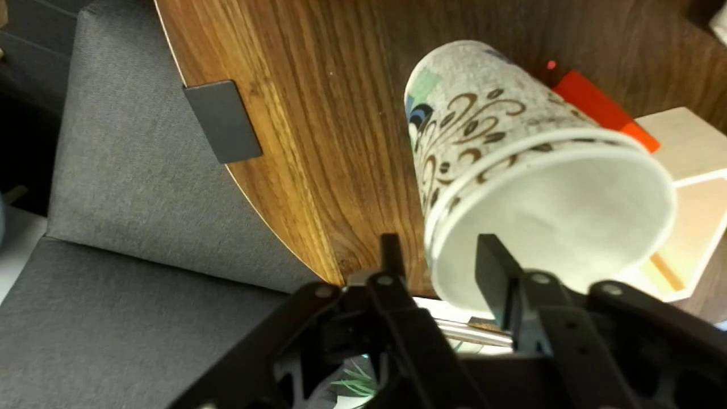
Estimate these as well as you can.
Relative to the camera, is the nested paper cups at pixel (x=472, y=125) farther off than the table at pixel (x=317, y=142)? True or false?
False
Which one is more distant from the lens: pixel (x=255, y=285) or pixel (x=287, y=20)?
pixel (x=255, y=285)
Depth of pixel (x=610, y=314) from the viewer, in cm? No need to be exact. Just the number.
11
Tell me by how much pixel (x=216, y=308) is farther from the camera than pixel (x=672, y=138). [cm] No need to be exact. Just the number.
83
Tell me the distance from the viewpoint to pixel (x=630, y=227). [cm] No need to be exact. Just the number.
16
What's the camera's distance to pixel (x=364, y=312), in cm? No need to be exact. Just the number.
12
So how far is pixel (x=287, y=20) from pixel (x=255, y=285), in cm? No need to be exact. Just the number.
106
